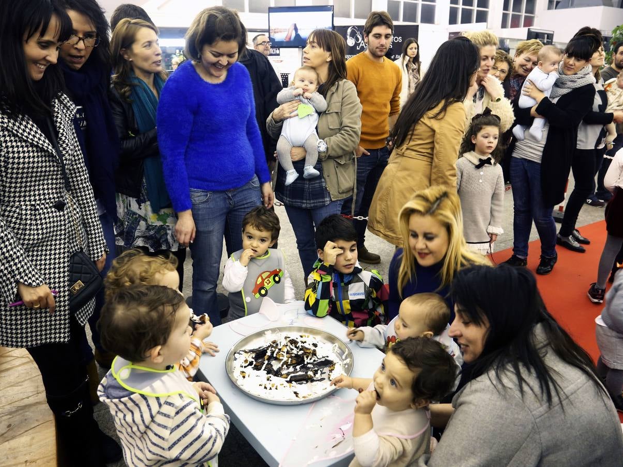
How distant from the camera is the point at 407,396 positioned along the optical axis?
1201mm

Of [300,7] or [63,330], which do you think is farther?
[300,7]

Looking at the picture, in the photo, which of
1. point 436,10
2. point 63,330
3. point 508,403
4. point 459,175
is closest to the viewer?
point 508,403

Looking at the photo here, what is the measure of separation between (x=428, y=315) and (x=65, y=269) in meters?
1.28

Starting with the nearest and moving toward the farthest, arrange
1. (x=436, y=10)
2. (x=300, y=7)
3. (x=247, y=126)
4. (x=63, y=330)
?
(x=63, y=330)
(x=247, y=126)
(x=300, y=7)
(x=436, y=10)

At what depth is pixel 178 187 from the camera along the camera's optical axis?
2161mm

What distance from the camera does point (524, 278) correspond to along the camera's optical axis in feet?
3.73

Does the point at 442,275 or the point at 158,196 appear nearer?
the point at 442,275

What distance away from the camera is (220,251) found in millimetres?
2431

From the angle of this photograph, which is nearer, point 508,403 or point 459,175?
point 508,403

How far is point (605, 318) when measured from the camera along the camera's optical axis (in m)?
2.10

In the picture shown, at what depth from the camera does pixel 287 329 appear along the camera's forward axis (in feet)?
5.87

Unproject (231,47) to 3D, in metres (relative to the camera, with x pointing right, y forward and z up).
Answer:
(-0.37, 2.04, 0.85)

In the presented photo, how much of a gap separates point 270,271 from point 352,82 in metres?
1.50

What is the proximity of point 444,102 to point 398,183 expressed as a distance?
0.51 m

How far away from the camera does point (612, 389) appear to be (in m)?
2.22

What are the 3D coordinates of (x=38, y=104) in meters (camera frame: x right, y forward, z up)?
(-0.88, 1.44, 0.42)

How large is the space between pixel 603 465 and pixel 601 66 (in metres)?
4.08

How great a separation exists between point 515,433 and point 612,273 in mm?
3164

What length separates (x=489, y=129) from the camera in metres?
2.97

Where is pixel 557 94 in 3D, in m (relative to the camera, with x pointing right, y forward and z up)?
(1.82, 3.26, 1.03)

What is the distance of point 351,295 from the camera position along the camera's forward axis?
211 centimetres

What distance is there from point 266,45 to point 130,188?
502cm
